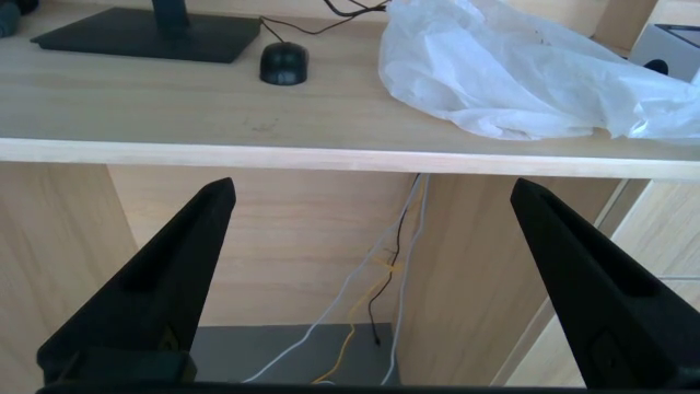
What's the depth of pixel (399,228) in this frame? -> 93.4 cm.
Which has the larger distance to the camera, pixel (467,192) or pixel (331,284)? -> I'd go with pixel (331,284).
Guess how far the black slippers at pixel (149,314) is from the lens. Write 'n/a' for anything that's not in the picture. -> n/a
